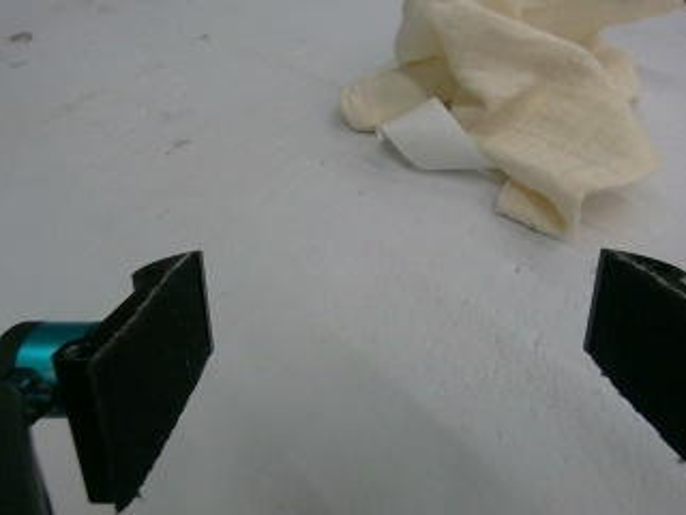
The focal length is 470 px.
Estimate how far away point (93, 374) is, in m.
0.06
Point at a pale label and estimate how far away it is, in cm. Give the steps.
Pixel: (431, 138)
Endpoints: (416, 167), (458, 124)
Size in pixels = √((458 − 416)² + (167 − 124)²) = 60 px
Real size ≈ 2.8 cm
Depth = focal length × real size / size in pixels = 470 × 2.8 / 60 = 21.9 cm
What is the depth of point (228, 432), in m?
0.15
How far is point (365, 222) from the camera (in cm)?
20.8
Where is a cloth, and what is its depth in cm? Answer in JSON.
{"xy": [526, 91], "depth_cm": 22.1}
